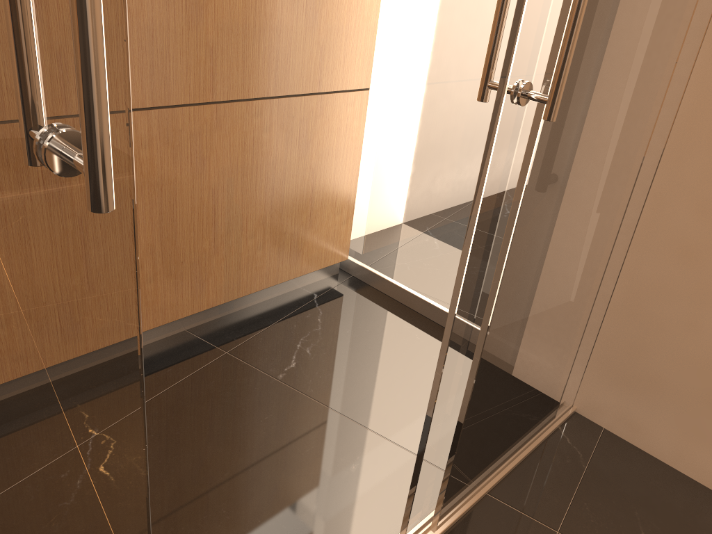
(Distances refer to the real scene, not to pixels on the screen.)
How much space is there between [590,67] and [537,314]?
65 centimetres

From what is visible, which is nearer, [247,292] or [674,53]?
[674,53]

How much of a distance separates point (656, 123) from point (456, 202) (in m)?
0.95

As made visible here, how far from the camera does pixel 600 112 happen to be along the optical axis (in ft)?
4.66

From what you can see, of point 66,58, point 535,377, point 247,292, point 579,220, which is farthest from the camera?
point 247,292

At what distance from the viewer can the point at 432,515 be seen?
69.9 inches

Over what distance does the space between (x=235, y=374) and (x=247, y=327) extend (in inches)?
12.6

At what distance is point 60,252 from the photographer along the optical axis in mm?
631

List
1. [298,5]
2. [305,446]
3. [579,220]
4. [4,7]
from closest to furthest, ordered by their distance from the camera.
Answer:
[4,7] < [579,220] < [305,446] < [298,5]

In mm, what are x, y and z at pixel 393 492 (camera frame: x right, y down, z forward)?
(114, 692, 1892)

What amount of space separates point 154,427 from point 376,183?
1.45 m

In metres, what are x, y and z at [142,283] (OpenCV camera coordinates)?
(-0.77, 0.06, 2.21)

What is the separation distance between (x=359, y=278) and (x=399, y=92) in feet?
3.09

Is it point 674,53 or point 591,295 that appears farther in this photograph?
point 591,295

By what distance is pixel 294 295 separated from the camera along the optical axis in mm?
2874

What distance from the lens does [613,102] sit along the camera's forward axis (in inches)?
57.1

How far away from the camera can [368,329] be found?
106 inches

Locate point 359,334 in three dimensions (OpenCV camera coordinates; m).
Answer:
(0.02, 0.29, 2.65)

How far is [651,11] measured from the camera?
140 centimetres

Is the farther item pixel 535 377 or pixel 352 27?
pixel 352 27

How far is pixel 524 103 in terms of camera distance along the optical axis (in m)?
1.19

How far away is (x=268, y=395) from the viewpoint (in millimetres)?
2225

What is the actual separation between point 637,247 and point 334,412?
117 centimetres
